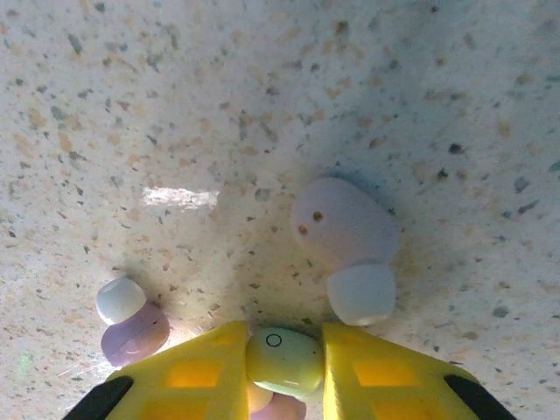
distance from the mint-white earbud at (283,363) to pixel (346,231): 0.039 m.
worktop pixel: (175,105)
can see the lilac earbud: Yes.
